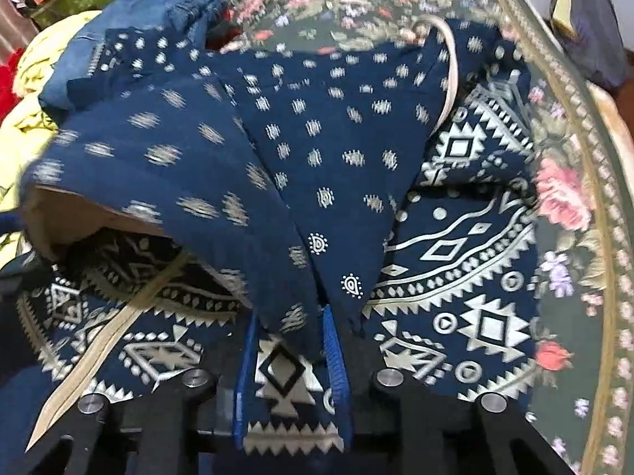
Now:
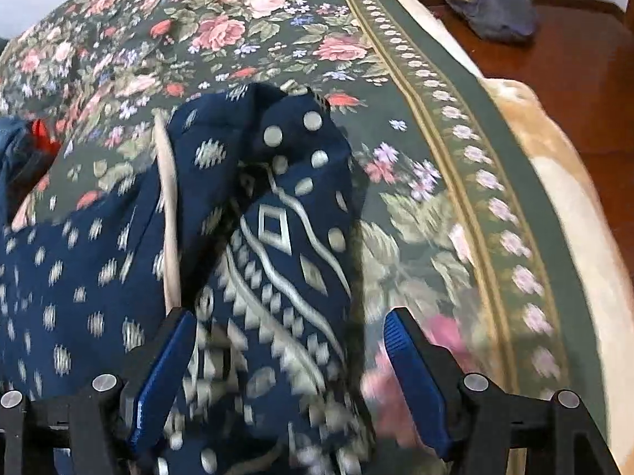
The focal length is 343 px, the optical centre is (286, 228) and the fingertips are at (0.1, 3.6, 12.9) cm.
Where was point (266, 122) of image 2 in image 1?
[498, 44]
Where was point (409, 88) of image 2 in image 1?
[545, 68]
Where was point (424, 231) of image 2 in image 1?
[558, 131]
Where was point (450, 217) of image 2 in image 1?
[570, 130]
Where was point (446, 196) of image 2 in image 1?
[568, 121]
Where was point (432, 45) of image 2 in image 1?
[558, 52]
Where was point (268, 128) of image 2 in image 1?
[498, 47]
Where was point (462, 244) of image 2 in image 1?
[576, 143]
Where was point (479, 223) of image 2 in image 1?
[584, 139]
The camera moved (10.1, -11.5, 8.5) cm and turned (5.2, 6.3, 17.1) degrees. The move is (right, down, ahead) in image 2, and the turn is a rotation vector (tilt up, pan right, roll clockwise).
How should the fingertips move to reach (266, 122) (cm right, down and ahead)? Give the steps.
In image 1: (498, 44)
Lens distortion: too large to triangulate
Depth ≈ 13.8 cm
Right of the camera ≈ -0.8 cm
Down from the camera ≈ -4.5 cm
Offset = (right, down, depth) - fingertips = (-0.8, -4.5, 13.8) - (0.1, 3.6, 12.9) = (-0.9, -8.1, 0.9) cm
Is that point where the fingertips would close? no
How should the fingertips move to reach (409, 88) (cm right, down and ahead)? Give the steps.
In image 1: (545, 68)
Lens distortion: too large to triangulate
Depth ≈ 20.8 cm
Right of the camera ≈ 8.3 cm
Down from the camera ≈ -9.5 cm
Offset = (right, down, depth) - fingertips = (8.3, -9.5, 20.8) - (0.1, 3.6, 12.9) = (8.2, -13.1, 7.9) cm
Is that point where the fingertips would close? no
